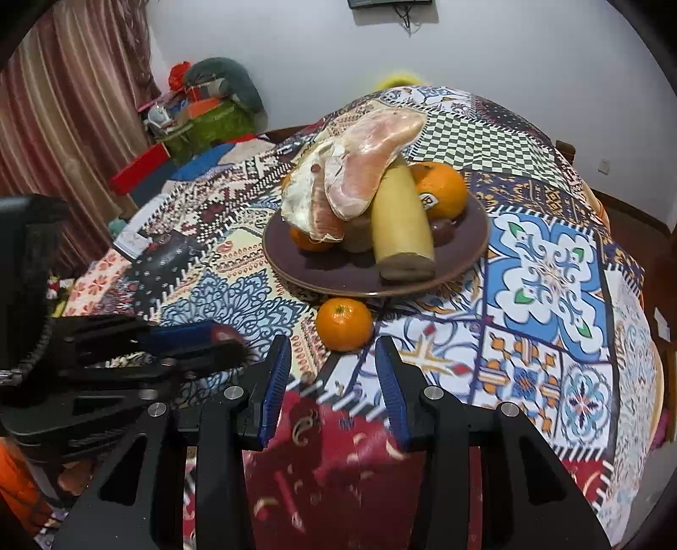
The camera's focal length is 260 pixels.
[request] In a left-to-right mirrored copy of this picture, which half holds the part of the patchwork-patterned cloth near <546, 270>: right or left?
[reply] Left
[request] Does the part of the patchwork-patterned cloth near <546, 270> fall inside the left half of the frame?
[reply] No
